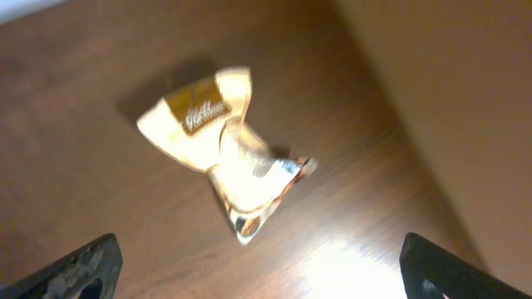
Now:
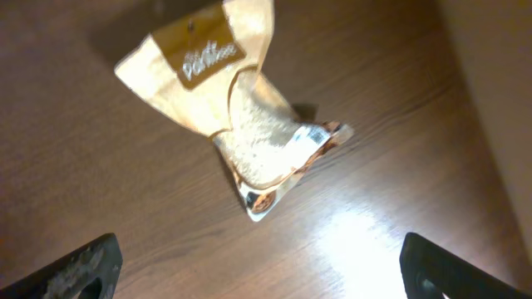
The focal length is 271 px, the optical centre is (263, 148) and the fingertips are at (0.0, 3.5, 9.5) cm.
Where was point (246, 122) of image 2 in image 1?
[234, 159]
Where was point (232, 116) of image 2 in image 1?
[222, 155]
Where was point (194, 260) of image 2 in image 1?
[192, 282]
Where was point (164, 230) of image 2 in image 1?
[166, 254]
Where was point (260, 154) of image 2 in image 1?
[245, 184]
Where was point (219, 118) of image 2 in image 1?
[212, 157]
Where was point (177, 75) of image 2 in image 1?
[181, 125]
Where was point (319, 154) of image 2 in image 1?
[293, 183]
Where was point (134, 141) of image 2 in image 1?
[145, 179]
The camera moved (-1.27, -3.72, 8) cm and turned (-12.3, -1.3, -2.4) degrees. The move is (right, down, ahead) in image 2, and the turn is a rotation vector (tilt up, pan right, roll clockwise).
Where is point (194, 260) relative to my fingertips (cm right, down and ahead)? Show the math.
In image 1: (192, 282)
Lens distortion: small
Without the rotation = (192, 282) rotated by (12.3, 1.3, 2.4) degrees = (200, 212)
Parallax in y = 212 − 260 = -48 px
Pixels from centre = 212 − 148 = 64 px
Depth = (focal length × move down − pixels from centre × move ahead) ÷ parallax = (271 × (-3.72) − 64 × 8) ÷ (-48) = (-1008.12 − 512) ÷ (-48) = -1520.12 ÷ (-48) = 31.7 cm
Right of the camera = (x − centre x) × depth ÷ focal length = (194 − 263) × 31.7 ÷ 271 = -8.1 cm
Down from the camera = (y − centre y) × depth ÷ focal length = (260 − 148) × 31.7 ÷ 271 = 13.1 cm
From the fingertips = (right, down, depth) − fingertips = (-8.1, 13.1, 31.7) − (0.0, 3.5, 9.5) = (-8.1, 9.6, 22.2) cm
Between the fingers? no
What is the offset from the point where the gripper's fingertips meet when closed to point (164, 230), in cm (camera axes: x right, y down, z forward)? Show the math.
In image 1: (166, 254)
Lens distortion: small
Without the rotation = (166, 254) rotated by (12.3, 1.3, 2.4) degrees = (175, 187)
Parallax in y = 187 − 230 = -43 px
Pixels from centre = 187 − 148 = 39 px
Depth = (focal length × move down − pixels from centre × move ahead) ÷ parallax = (271 × (-3.72) − 39 × 8) ÷ (-43) = (-1008.12 − 312) ÷ (-43) = -1320.12 ÷ (-43) = 30.7 cm
Right of the camera ≈ -11.4 cm
Down from the camera ≈ 9.3 cm
From the fingertips = (right, down, depth) − fingertips = (-11.4, 9.3, 30.7) − (0.0, 3.5, 9.5) = (-11.4, 5.8, 21.2) cm
Between the fingers? no
